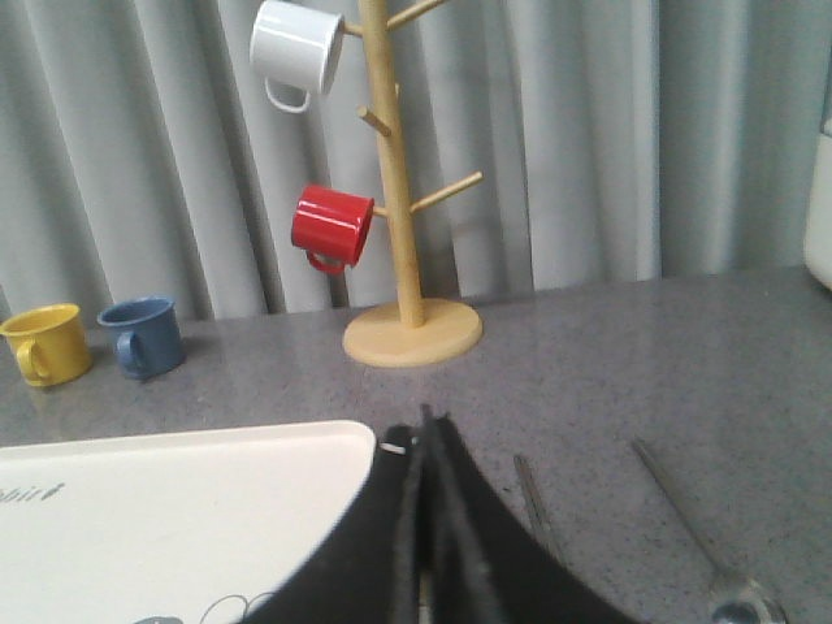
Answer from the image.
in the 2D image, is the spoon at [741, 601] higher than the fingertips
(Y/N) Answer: N.
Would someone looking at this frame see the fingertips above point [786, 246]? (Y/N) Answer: N.
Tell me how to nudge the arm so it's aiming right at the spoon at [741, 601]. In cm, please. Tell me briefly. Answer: I'd say 16.6 centimeters right and 19.3 centimeters down.
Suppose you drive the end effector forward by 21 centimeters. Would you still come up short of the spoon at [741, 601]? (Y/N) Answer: N
